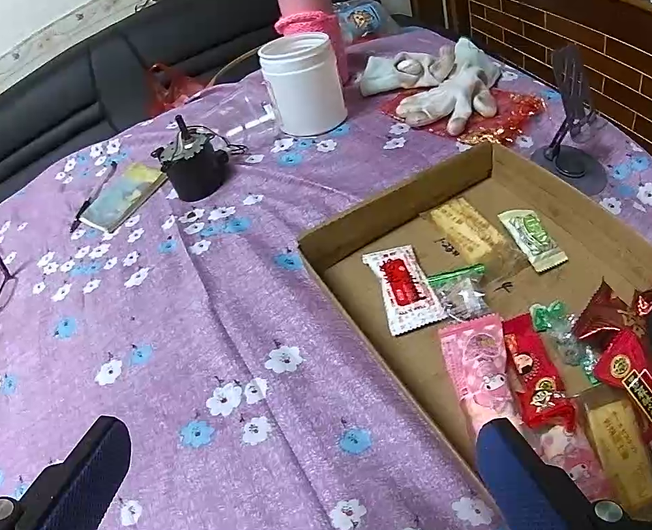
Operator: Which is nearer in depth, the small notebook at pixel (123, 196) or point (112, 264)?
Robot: Point (112, 264) is nearer the lens.
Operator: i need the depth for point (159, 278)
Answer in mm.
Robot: 356 mm from the camera.
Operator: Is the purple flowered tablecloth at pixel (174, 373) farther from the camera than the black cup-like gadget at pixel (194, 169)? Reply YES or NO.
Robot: NO
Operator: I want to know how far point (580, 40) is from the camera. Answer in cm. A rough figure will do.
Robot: Roughly 78 cm from the viewpoint.
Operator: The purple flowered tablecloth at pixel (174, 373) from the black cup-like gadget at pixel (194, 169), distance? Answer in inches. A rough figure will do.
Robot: Roughly 9 in in a straight line.
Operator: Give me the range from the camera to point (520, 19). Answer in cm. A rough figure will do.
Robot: Point (520, 19) sits about 95 cm away.
